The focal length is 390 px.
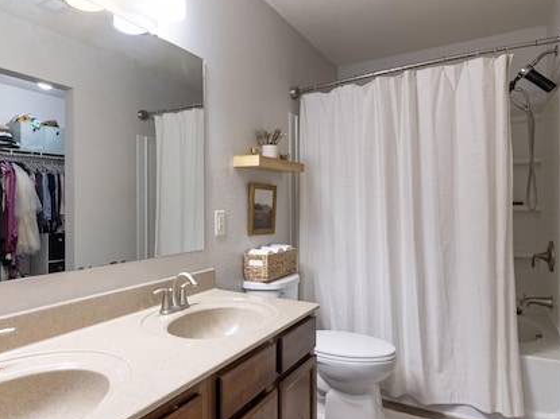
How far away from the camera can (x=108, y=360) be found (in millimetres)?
936

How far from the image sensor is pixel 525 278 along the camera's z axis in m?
2.99

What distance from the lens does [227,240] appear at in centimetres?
196

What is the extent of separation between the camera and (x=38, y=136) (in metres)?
1.11

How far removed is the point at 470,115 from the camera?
2193 millimetres

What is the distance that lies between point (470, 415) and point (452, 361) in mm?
315

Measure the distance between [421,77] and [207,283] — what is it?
1.63 metres

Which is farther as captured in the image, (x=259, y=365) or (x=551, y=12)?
(x=551, y=12)

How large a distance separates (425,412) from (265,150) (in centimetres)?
173

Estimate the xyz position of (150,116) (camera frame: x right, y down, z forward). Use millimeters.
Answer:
(-524, -371, 1526)

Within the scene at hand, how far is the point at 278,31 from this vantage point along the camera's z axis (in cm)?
249

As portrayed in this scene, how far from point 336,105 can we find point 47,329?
206cm

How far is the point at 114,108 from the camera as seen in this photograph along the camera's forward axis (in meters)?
1.38

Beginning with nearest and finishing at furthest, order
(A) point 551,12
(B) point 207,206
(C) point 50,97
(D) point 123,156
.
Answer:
(C) point 50,97 → (D) point 123,156 → (B) point 207,206 → (A) point 551,12

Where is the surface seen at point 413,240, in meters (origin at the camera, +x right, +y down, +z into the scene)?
(0.73, 0.18, 2.28)

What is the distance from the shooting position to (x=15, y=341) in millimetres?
980

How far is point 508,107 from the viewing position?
215 cm

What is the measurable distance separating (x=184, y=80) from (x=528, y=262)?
8.82 ft

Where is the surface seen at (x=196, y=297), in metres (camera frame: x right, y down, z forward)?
(-0.37, 0.38, 1.65)

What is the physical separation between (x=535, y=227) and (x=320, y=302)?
163 cm

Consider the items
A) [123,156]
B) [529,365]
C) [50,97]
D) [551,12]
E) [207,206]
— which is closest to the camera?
[50,97]

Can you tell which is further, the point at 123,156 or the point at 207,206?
the point at 207,206

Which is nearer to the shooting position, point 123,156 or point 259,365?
point 259,365
